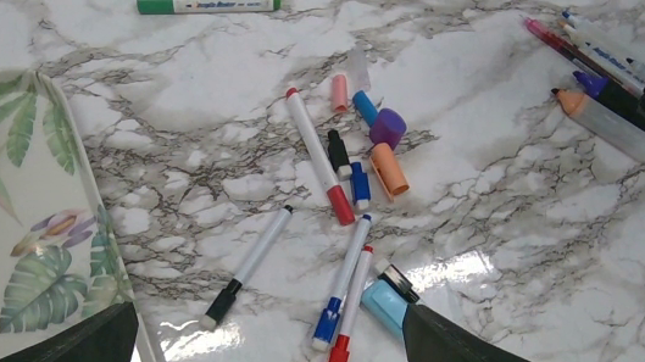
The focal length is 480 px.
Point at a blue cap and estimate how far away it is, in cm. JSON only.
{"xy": [363, 105], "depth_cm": 39.5}
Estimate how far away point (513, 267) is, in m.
0.380
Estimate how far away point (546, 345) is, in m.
0.366
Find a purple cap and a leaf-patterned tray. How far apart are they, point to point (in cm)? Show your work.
Purple cap: pixel (388, 127), depth ≈ 36.9 cm
Leaf-patterned tray: pixel (9, 257), depth ≈ 34.1 cm
Difference across the image ≈ 29.6 cm
Depth difference = 36.9 − 34.1 = 2.8 cm
Straight-line distance = √(difference across the image² + depth difference²) = √(29.6² + 2.8²) = 29.7 cm
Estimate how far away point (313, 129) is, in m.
0.383
